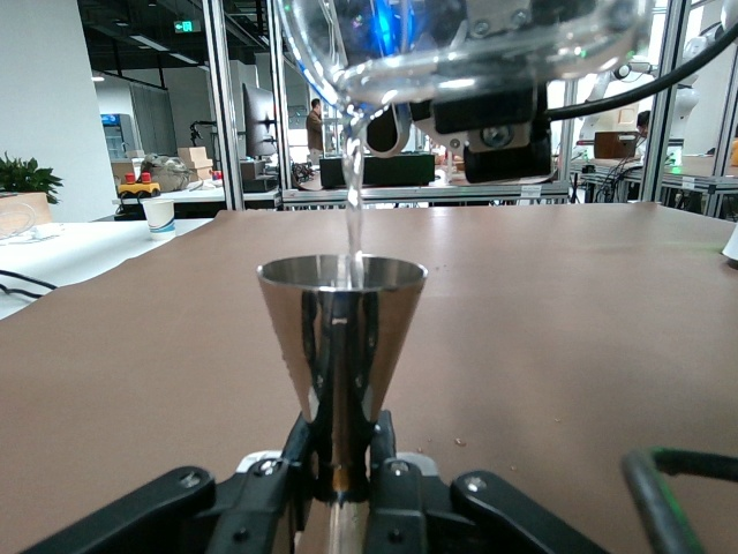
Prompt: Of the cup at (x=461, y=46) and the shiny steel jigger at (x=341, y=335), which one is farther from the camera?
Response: The cup

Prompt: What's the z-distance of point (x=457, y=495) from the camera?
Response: 10.8 cm

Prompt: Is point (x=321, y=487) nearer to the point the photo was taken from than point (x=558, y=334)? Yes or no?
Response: Yes

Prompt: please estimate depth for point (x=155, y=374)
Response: 38.3 cm

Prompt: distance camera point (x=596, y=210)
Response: 112.3 cm

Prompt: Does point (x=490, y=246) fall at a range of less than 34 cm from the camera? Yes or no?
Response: No

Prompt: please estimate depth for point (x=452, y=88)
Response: 15.2 cm

